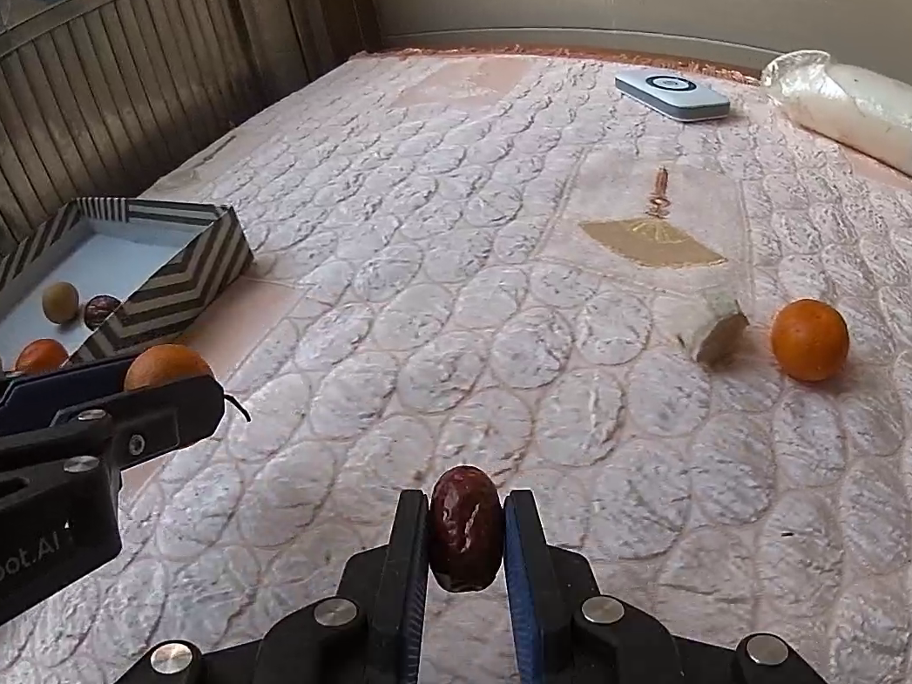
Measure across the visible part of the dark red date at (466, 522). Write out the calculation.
Actual span ≈ 2.8 cm
Endpoints: (466, 466), (466, 591)
Span in pixels = 591 - 466 = 125 px
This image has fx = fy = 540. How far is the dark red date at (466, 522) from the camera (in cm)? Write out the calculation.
Distance from the camera = focal length * actual span / span in pixels = 540 * 2.8 / 125 = 12.1 cm
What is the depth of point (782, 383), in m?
0.18
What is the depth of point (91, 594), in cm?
15.4
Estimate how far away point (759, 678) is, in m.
0.06
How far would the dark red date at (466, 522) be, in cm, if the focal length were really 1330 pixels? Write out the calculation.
Distance from the camera = focal length * actual span / span in pixels = 1330 * 2.8 / 125 = 29.8 cm
